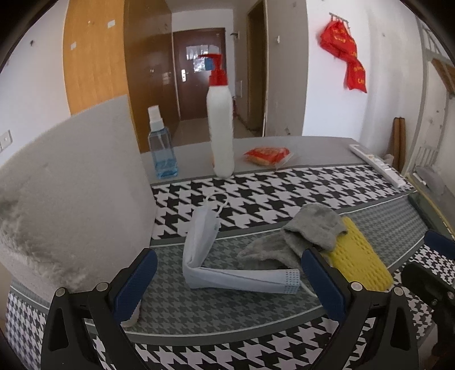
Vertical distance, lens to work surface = 163 millimeters
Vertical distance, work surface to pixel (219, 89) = 142 millimeters
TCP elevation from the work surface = 52 millimeters
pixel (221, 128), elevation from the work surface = 85 millimeters
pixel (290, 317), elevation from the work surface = 0 millimeters
